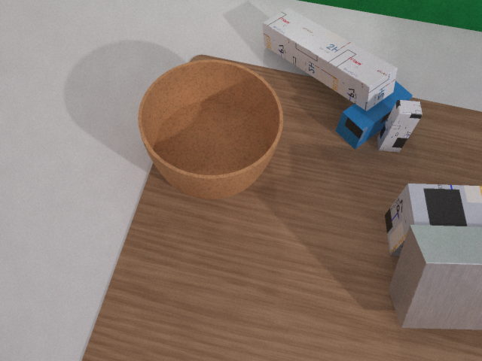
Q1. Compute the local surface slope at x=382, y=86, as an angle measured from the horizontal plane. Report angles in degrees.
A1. 76

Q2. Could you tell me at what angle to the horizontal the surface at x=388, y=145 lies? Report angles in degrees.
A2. 90

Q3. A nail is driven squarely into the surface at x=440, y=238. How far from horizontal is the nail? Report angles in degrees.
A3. 65

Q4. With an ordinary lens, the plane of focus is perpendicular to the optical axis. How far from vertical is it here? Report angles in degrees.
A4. 62

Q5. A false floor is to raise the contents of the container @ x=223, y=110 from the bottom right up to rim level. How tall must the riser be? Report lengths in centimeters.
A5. 5.3

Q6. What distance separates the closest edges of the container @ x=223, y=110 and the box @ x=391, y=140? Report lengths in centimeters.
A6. 11.1

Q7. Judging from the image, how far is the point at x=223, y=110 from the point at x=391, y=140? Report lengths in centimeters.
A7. 18.0

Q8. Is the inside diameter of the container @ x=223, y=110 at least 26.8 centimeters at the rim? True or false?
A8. false

